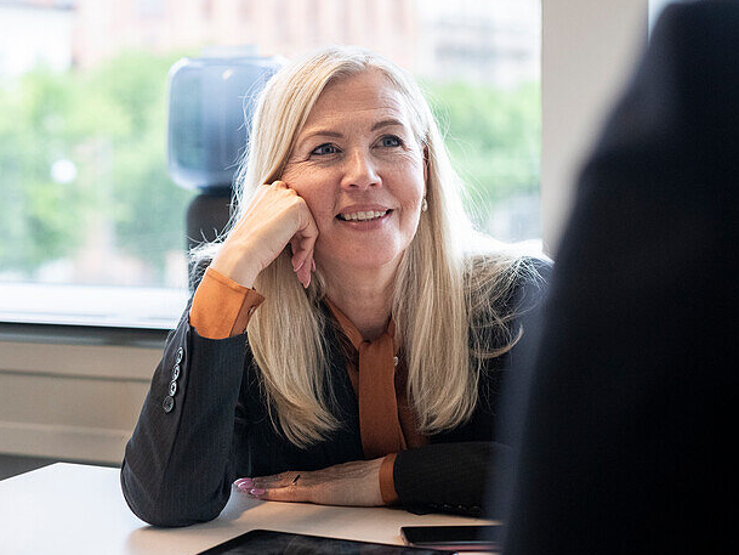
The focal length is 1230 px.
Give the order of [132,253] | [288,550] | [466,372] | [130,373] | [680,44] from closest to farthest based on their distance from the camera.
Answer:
[680,44] < [288,550] < [466,372] < [130,373] < [132,253]

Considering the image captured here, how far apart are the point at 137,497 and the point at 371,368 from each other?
16.4 inches

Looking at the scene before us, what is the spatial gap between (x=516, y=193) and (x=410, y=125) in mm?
584

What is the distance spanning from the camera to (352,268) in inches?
67.6

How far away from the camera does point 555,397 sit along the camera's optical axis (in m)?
0.41

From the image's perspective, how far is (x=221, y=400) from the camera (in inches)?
59.1

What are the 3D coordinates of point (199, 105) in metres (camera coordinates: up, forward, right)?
(0.31, 2.17, -0.30)

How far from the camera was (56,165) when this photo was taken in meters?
2.73

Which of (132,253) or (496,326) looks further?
(132,253)

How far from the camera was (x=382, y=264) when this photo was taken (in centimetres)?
171

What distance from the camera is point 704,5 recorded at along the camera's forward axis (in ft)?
1.31

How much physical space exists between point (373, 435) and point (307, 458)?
0.09 metres

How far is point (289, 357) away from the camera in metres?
1.67

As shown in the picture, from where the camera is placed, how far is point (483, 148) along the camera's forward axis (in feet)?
7.72

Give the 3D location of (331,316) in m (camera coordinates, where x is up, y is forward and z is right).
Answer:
(-0.06, 1.75, -0.05)

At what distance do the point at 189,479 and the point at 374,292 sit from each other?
47 cm

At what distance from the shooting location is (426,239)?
1792 mm

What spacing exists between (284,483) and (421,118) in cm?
60

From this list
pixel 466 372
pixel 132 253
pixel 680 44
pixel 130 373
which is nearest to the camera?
pixel 680 44

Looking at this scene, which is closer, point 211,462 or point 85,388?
point 211,462

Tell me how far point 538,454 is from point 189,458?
1046 mm

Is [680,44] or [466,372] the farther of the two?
[466,372]

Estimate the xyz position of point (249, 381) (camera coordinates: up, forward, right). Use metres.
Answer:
(-0.14, 1.69, -0.17)
